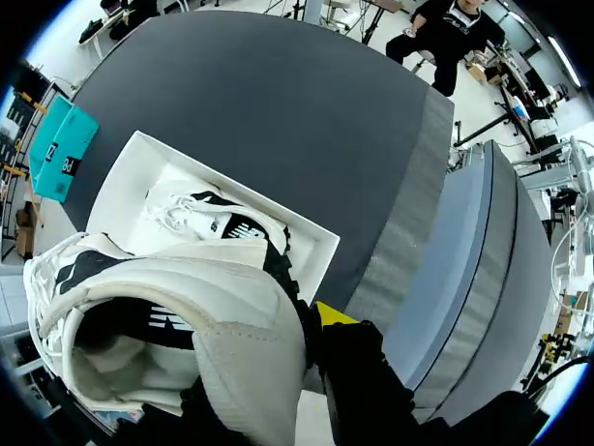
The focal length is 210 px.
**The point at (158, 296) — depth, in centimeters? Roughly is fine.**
The camera is 6 centimeters from the point at (158, 296).

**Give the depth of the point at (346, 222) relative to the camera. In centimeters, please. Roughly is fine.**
Somewhere near 40 centimeters.

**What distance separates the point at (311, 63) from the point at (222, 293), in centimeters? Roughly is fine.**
That's roughly 61 centimeters.

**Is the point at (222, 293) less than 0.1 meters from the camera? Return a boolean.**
True

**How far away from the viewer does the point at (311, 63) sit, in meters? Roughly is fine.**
The depth is 0.44 meters.

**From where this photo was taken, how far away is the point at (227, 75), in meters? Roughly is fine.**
Roughly 0.42 meters from the viewpoint.

